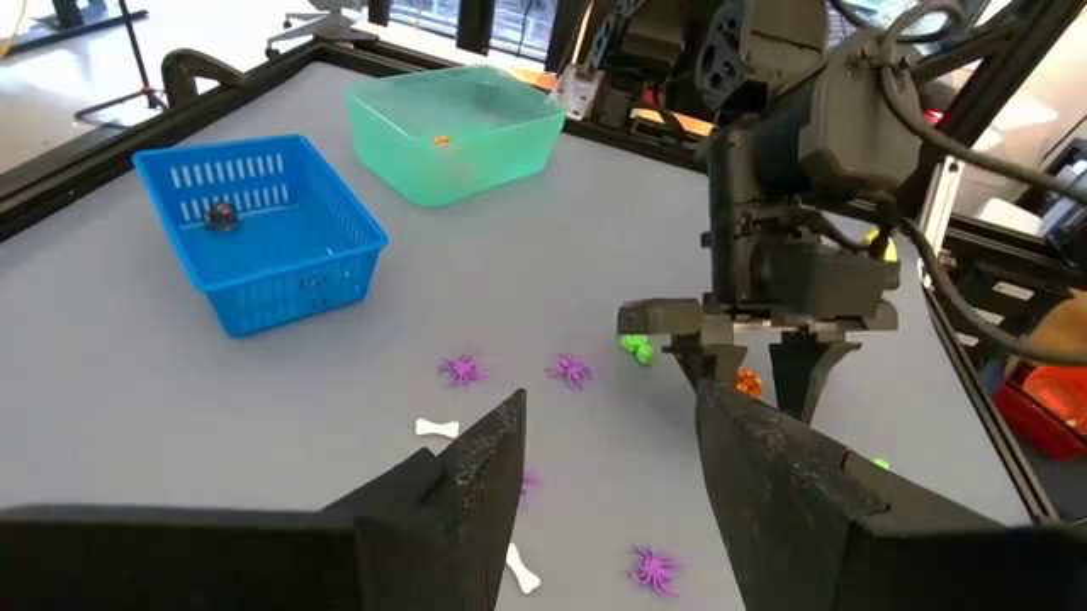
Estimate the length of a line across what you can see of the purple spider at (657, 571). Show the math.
Actual size ≈ 2.2 cm
Edge pixels: (631, 566), (673, 575)
Apparent size = √((673 − 631)² + (575 − 566)²) = 43 px
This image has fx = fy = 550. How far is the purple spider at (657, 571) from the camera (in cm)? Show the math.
Distance from the camera = focal length × actual size ÷ apparent size = 550 × 2.2 ÷ 43 = 28.1 cm
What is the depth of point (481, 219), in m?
0.492
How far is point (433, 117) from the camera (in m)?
0.584
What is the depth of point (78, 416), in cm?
28.3
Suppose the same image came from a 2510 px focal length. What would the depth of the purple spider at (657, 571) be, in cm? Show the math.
Distance from the camera = focal length × actual size ÷ apparent size = 2510 × 2.2 ÷ 43 = 128.4 cm
